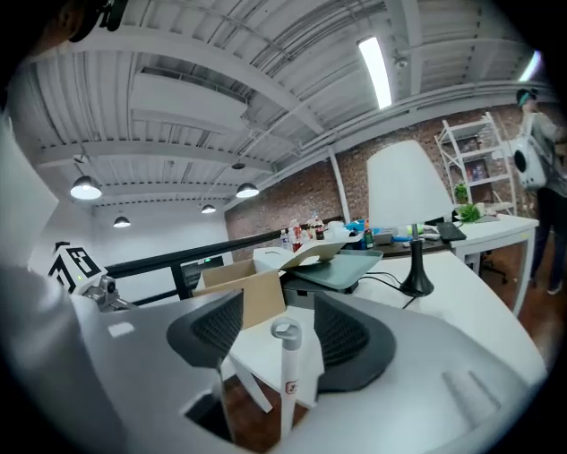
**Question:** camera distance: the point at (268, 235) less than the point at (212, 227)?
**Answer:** Yes.

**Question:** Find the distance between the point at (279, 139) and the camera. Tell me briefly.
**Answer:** About 2.50 metres from the camera.

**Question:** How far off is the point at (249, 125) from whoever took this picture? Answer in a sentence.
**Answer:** I'd estimate 1.88 metres.

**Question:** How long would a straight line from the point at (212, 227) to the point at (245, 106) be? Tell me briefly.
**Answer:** Close to 5.56 metres.

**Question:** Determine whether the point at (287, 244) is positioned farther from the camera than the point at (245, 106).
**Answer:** No.

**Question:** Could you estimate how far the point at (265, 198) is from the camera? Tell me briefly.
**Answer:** 4.49 metres, roughly.

